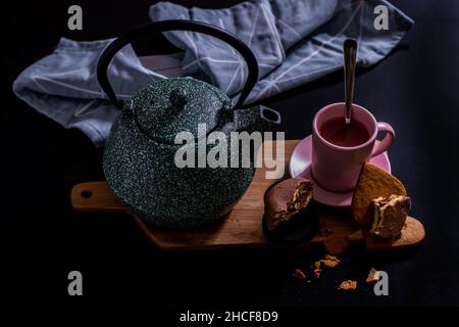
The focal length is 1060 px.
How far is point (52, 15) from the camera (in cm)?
130.3
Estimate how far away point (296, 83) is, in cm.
121.3
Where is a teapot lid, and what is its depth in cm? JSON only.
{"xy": [177, 107], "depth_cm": 100.1}
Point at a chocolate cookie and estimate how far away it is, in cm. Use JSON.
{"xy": [290, 212], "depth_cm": 106.7}
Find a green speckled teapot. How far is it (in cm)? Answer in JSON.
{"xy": [160, 131], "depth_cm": 99.9}
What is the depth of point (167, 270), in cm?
110.9
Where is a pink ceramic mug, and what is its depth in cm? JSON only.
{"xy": [342, 157], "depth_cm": 106.4}
